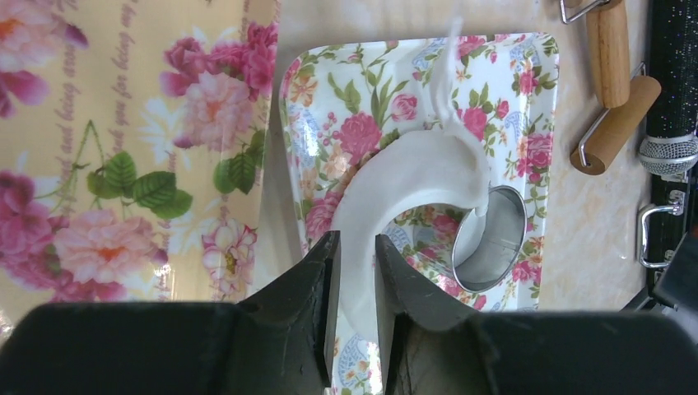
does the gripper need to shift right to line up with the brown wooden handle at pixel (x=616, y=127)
yep
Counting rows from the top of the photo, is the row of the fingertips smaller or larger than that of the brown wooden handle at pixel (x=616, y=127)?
larger
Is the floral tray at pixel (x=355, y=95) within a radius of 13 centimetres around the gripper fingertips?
yep
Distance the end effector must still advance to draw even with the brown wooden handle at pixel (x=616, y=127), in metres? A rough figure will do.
0.16 metres
